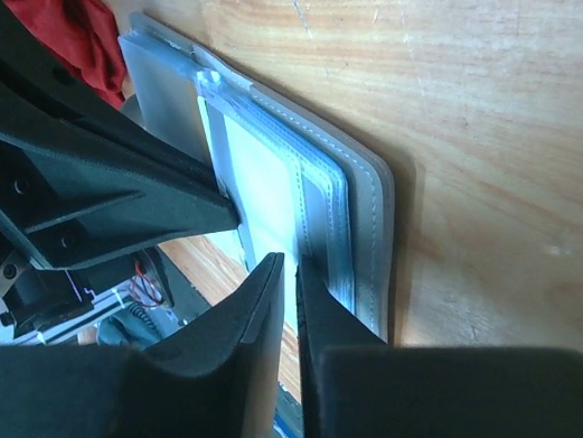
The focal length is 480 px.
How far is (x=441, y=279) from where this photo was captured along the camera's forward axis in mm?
115

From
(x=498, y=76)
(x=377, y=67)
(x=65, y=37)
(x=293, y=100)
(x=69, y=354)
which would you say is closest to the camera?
(x=69, y=354)

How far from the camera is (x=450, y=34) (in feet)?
0.264

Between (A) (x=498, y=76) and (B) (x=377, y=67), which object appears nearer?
(A) (x=498, y=76)

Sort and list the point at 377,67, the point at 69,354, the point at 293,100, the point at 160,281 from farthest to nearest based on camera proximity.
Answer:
1. the point at 160,281
2. the point at 293,100
3. the point at 377,67
4. the point at 69,354

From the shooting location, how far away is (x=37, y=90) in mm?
170

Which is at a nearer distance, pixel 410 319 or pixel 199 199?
pixel 410 319

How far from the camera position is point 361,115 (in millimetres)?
112

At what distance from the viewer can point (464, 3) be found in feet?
0.248

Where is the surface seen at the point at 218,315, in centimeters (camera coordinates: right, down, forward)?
(-1.4, 1.9, 9.6)

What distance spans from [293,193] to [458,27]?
0.075 m

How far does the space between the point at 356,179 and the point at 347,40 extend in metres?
0.033

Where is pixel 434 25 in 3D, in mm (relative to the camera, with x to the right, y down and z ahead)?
(25, -34, 83)

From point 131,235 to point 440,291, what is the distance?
0.129 m

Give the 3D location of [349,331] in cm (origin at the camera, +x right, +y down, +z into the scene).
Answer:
(1.1, 2.0, 8.7)

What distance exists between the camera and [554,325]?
0.091 m

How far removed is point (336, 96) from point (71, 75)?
11.6cm

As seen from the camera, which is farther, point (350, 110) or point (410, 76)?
point (350, 110)

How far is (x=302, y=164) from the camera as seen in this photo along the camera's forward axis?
13.0 centimetres

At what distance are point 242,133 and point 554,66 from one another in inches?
3.88

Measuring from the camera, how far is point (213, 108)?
156mm

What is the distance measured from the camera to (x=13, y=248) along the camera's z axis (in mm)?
198

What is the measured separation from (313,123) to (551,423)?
0.340 ft
